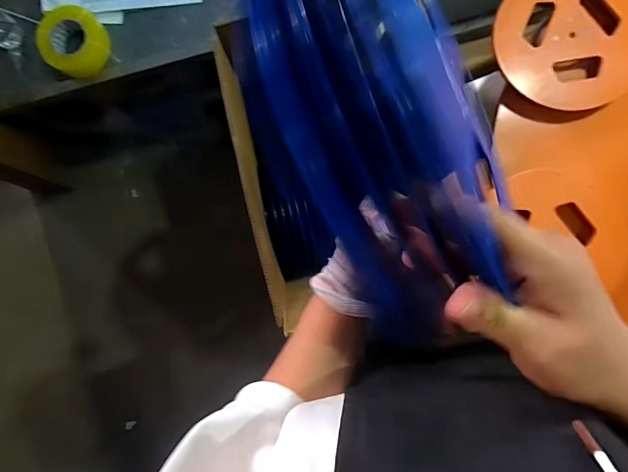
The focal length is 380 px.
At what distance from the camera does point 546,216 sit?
0.742 meters

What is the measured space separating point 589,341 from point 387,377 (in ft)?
0.416

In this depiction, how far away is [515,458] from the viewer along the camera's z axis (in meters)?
0.191

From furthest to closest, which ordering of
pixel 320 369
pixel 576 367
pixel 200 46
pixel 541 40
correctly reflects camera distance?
pixel 200 46, pixel 541 40, pixel 320 369, pixel 576 367

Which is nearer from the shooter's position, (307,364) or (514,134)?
(307,364)

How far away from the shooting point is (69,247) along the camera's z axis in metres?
1.129

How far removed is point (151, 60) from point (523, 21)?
78.2 cm

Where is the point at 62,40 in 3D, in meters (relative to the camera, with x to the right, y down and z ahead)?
(-0.540, -0.417, 0.753)

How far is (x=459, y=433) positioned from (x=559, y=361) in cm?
6.2

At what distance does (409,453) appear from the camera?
20.6 cm

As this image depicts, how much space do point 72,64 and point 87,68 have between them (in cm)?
3.1

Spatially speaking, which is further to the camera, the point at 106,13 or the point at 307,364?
the point at 106,13

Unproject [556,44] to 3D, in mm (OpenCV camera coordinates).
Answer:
(443, -356, 742)

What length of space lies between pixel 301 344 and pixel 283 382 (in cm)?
3.5

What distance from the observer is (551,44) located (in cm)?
74.2

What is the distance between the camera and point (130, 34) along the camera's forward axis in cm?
81.5

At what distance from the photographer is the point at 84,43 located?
77.3 centimetres

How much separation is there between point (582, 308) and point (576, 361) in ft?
0.084

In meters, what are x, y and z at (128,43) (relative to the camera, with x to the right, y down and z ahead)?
(-0.428, -0.441, 0.822)

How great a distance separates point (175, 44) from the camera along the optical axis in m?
0.852

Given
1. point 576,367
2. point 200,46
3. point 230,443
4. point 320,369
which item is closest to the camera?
point 576,367

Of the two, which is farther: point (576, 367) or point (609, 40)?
point (609, 40)

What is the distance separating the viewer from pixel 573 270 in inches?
7.57
